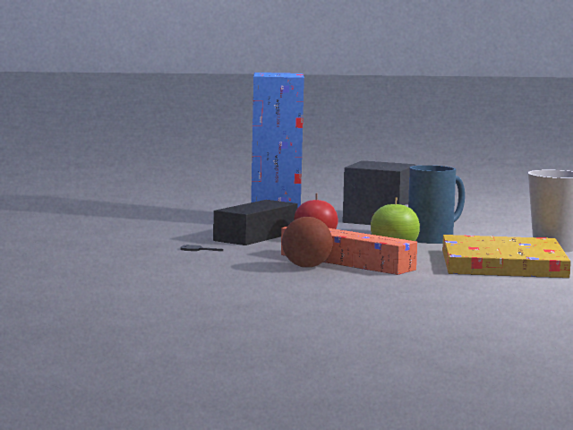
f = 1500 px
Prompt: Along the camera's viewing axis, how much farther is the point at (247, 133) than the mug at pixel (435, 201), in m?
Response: 1.37

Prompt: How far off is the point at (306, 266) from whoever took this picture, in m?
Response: 1.95

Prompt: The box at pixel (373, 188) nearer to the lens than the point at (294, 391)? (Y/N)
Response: N

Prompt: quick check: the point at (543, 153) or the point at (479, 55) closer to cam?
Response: point at (543, 153)

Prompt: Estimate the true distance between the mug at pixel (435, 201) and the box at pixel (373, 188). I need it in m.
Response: 0.17

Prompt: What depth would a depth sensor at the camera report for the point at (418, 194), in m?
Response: 2.16

